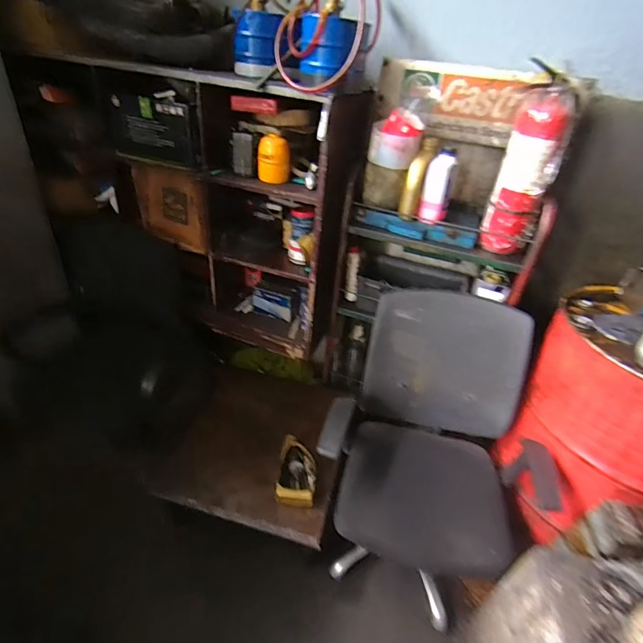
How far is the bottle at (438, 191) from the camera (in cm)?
123.4
